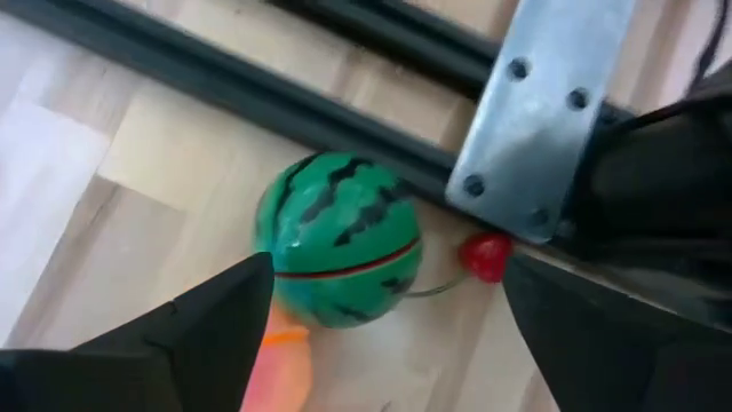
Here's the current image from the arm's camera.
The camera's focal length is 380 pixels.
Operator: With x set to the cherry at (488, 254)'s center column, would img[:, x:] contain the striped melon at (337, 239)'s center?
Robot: no
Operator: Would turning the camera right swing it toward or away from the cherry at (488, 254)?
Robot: toward
